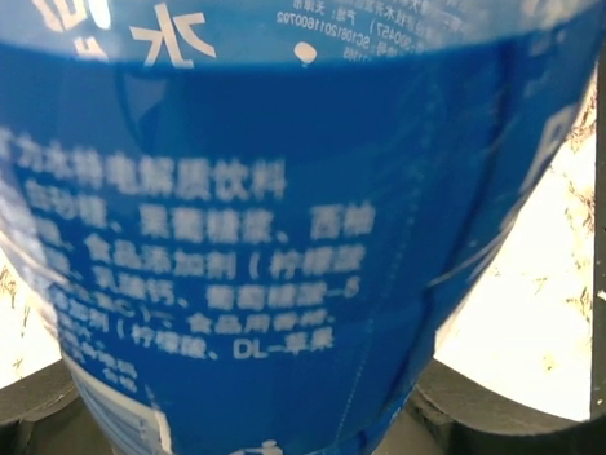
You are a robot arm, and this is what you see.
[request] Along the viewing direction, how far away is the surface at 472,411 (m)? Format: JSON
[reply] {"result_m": 0.077}
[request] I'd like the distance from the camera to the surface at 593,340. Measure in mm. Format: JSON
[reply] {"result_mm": 240}
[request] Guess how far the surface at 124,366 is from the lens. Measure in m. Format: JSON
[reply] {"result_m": 0.060}
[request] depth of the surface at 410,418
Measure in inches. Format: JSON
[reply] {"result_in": 3.2}
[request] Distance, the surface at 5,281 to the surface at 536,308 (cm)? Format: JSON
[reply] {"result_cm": 27.1}
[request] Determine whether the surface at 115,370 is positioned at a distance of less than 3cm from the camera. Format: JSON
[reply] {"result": false}
